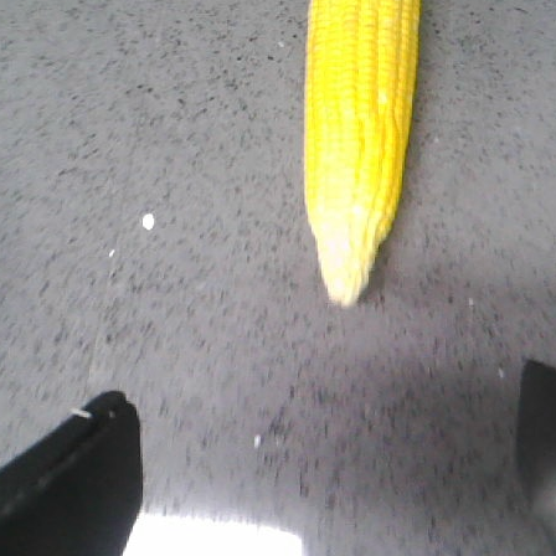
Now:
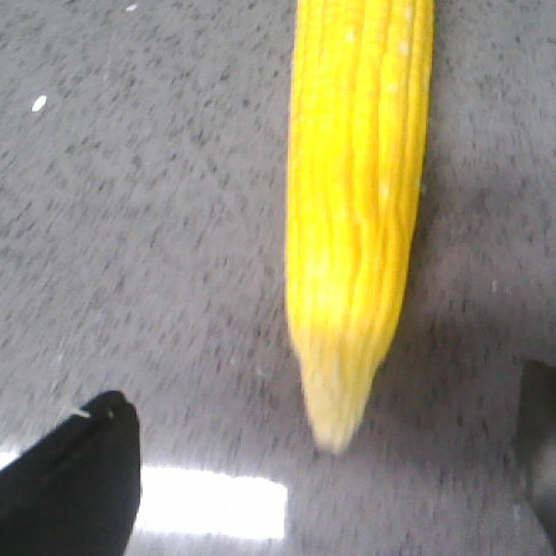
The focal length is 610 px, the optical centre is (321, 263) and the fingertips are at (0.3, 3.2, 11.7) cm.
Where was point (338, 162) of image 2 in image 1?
[346, 76]
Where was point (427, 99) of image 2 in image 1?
[416, 38]
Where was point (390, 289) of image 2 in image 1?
[388, 176]
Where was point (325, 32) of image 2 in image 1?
out of view
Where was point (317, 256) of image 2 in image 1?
[329, 147]
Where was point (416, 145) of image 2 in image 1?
[407, 70]
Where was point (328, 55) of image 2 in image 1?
out of view
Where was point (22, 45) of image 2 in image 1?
[91, 16]
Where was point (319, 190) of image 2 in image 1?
[331, 98]
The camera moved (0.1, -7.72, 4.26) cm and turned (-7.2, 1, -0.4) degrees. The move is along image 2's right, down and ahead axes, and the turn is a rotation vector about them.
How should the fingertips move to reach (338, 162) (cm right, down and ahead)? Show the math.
Match in image 1: (346, 76)
Lens distortion: small
Without the rotation = (346, 76) rotated by (7.2, -1, 0.4) degrees = (338, -11)
Parallax in y = -11 − 162 = -173 px
Pixels from centre = -11 − 263 = -274 px
Depth = (focal length × move down − pixels from centre × move ahead) / parallax = (610 × (-7.72) − (-274) × 4.26) / (-173) = (-4709.2 − (-1167.24)) / (-173) = -3541.96 / (-173) = 20.5 cm
Right of the camera = (x − centre x) × depth / focal length = (338 − 321) × 20.5 / 610 = 0.6 cm
Down from the camera = (y − centre y) × depth / focal length = (162 − 263) × 20.5 / 610 = -3.4 cm
From the fingertips = (right, down, depth) − fingertips = (0.6, -3.4, 20.5) − (0.3, 3.2, 11.7) = (0.3, -6.6, 8.8) cm
Is that point where the fingertips would close? no
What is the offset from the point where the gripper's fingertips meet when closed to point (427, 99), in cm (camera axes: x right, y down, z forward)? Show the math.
Match in image 1: (416, 38)
Lens distortion: small
Without the rotation = (416, 38) rotated by (7.2, -1, 0.4) degrees = (412, -52)
Parallax in y = -52 − 99 = -151 px
Pixels from centre = -52 − 263 = -315 px
Depth = (focal length × move down − pixels from centre × move ahead) / parallax = (610 × (-7.72) − (-315) × 4.26) / (-151) = (-4709.2 − (-1341.9)) / (-151) = -3367.3 / (-151) = 22.3 cm
Right of the camera = (x − centre x) × depth / focal length = (427 − 321) × 22.3 / 610 = 3.9 cm
Down from the camera = (y − centre y) × depth / focal length = (99 − 263) × 22.3 / 610 = -6.0 cm
From the fingertips = (right, down, depth) − fingertips = (3.9, -6.0, 22.3) − (0.3, 3.2, 11.7) = (3.6, -9.2, 10.6) cm
Is that point where the fingertips would close? no
